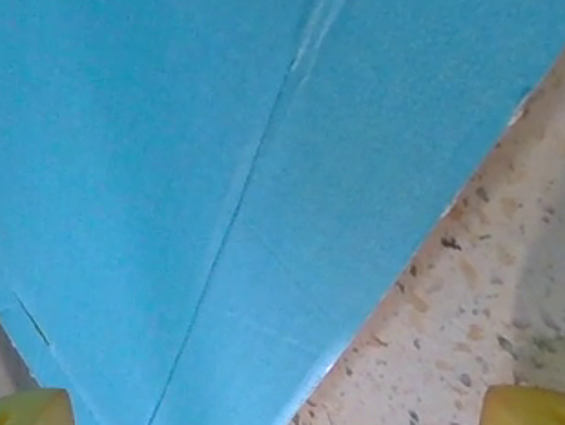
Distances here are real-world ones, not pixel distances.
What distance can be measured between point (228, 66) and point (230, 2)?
0.034 ft

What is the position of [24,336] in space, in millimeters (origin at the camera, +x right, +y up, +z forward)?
(-100, -48, 278)

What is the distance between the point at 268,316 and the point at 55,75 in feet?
0.250

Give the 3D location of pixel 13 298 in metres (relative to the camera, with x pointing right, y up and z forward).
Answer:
(-0.101, -0.032, 0.267)

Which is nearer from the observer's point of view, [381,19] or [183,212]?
[381,19]

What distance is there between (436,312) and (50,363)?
0.667 ft

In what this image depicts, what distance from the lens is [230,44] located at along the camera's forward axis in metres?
0.108

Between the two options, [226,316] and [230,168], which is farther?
[226,316]

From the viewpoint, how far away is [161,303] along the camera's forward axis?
167 mm

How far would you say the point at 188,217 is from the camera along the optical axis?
0.139m

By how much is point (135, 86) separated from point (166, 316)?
0.059 m

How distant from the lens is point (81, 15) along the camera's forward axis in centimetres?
14.0

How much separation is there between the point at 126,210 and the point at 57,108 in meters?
0.031

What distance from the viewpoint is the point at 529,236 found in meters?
0.083

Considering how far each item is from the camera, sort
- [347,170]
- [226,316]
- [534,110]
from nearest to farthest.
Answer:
[534,110] → [347,170] → [226,316]

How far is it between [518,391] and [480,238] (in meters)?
0.019

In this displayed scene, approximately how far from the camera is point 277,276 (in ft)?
0.403

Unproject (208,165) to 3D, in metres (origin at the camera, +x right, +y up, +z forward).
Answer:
(-0.013, 0.008, 0.126)

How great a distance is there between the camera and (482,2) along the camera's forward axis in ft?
0.242

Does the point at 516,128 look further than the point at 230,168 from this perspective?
No

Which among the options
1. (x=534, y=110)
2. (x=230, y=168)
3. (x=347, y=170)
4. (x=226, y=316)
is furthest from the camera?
(x=226, y=316)

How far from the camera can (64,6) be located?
0.144 meters

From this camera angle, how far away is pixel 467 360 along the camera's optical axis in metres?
0.099
